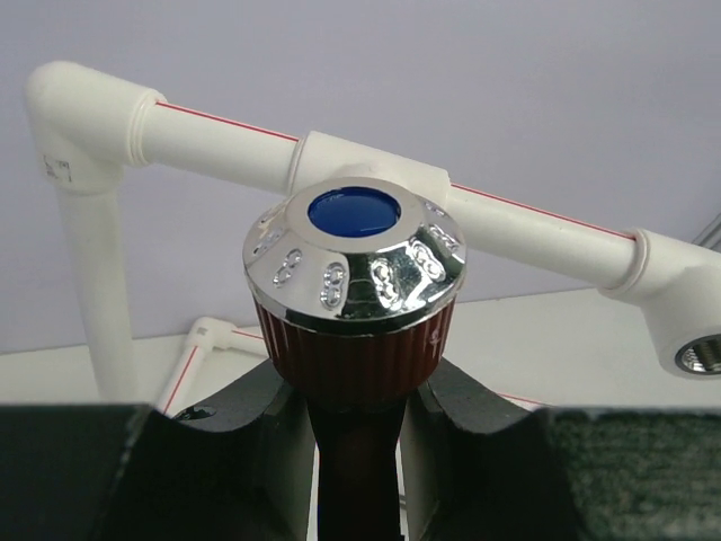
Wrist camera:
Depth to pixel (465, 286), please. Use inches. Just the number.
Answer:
28.0
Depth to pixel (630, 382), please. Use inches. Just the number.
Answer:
26.9
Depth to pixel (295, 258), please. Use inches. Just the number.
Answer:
3.0
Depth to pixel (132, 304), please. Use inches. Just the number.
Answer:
19.9
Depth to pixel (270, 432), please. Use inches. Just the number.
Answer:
2.7
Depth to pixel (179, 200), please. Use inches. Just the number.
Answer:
16.9
